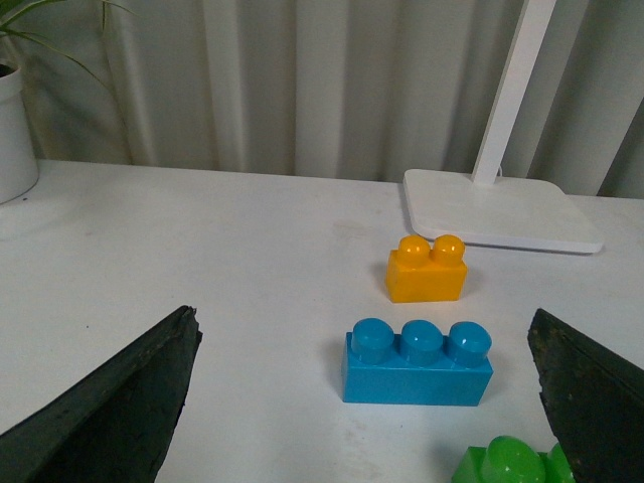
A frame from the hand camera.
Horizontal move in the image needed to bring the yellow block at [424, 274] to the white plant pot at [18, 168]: left.
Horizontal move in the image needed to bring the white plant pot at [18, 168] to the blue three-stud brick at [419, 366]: right.
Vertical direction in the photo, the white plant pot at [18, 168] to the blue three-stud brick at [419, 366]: down.
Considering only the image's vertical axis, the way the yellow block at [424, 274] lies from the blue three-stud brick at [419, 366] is up.
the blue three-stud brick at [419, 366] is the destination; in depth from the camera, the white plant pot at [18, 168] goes closer
